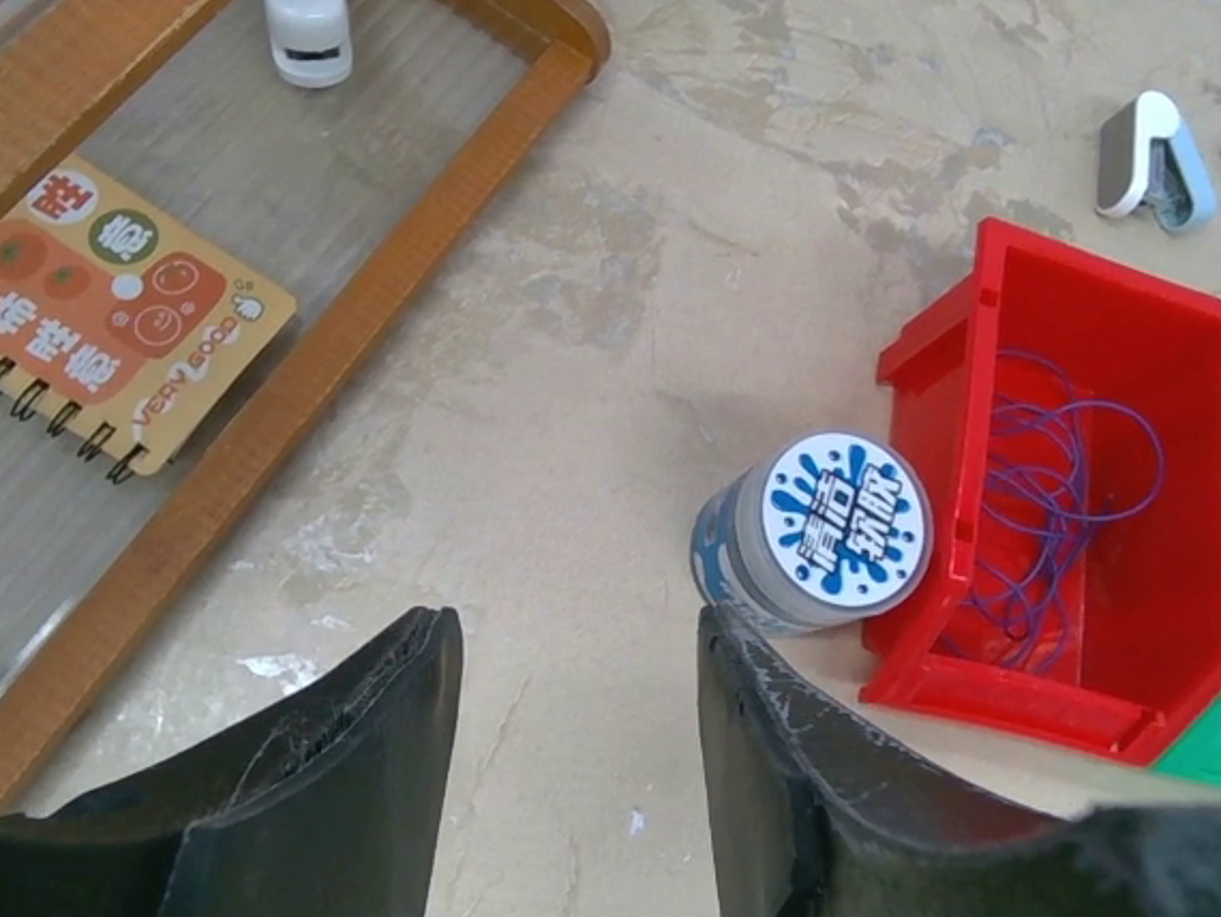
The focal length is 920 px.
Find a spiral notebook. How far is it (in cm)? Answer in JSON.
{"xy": [101, 322], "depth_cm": 30.4}
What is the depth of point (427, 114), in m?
0.373
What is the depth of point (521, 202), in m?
0.386
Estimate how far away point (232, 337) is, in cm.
31.3
